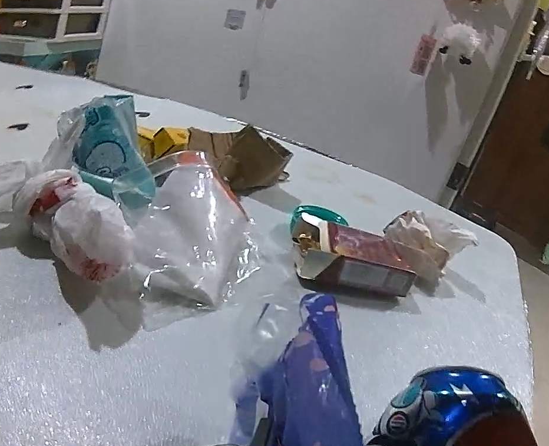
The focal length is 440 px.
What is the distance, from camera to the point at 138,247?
0.266 meters

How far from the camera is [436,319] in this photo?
31.6 centimetres

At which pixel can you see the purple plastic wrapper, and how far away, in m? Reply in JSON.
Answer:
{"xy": [311, 415], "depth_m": 0.097}

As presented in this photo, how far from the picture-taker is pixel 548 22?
2190 mm

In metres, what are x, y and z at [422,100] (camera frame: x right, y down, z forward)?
(0.347, -0.311, 0.999)

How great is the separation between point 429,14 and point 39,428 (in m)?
1.067

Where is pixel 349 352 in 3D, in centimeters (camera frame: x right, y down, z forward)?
(4.7, 7.9, 26.1)

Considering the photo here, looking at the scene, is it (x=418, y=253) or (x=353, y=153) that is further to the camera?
(x=353, y=153)

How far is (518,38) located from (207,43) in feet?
2.654

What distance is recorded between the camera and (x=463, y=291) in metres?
0.367

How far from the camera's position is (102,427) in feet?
0.572

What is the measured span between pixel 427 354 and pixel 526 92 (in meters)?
2.973

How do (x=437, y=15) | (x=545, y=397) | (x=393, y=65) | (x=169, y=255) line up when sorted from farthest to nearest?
(x=545, y=397) > (x=393, y=65) > (x=437, y=15) > (x=169, y=255)

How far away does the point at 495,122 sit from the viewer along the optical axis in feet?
8.941

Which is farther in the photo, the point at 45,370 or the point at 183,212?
the point at 183,212

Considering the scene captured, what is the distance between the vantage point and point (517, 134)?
8.806ft

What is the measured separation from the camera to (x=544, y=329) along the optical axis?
1887mm

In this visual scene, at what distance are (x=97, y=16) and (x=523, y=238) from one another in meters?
2.990
